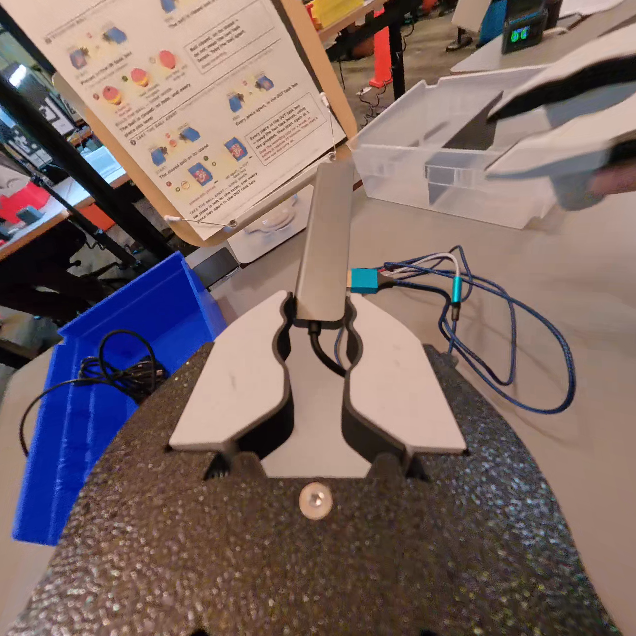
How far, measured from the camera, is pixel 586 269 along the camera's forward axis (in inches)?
11.42

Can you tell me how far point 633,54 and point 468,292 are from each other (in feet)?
0.686

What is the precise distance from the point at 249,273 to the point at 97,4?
369mm

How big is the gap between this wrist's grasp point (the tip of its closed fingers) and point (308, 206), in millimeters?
473

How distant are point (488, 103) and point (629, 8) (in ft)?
1.758

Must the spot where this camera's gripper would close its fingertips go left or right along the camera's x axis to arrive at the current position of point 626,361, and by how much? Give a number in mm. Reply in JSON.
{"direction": "right", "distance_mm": 269}

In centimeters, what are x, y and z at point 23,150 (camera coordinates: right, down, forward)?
(-206.2, -116.9, 186.7)

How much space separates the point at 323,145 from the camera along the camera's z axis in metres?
0.424

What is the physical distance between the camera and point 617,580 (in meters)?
0.169

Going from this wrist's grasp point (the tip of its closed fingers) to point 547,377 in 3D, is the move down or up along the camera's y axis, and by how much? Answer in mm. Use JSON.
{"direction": "down", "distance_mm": 65}

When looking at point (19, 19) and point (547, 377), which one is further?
point (19, 19)

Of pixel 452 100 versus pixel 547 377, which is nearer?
pixel 547 377

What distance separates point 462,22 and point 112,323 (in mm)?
3693

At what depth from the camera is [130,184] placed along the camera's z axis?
1.354 metres

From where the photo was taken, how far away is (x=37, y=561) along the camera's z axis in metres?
0.308

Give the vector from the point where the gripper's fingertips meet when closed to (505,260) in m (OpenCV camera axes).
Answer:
(0.233, -0.061, 0.187)

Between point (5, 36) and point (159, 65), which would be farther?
point (5, 36)

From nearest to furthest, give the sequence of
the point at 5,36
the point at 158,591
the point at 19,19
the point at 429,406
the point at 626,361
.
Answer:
the point at 158,591 → the point at 429,406 → the point at 626,361 → the point at 19,19 → the point at 5,36

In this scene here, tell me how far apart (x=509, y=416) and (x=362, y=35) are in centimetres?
215.8

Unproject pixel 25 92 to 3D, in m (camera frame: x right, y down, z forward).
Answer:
(-1.211, -0.932, 1.103)

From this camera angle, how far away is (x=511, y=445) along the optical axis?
0.203ft

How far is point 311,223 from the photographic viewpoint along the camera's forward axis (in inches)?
6.46

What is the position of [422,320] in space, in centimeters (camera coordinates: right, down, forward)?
(12.6, 0.3, 32.3)

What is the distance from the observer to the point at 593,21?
0.576 meters

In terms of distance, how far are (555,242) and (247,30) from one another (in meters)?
0.491

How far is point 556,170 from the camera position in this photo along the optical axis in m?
0.151

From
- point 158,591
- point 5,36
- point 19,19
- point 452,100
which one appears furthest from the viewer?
point 5,36
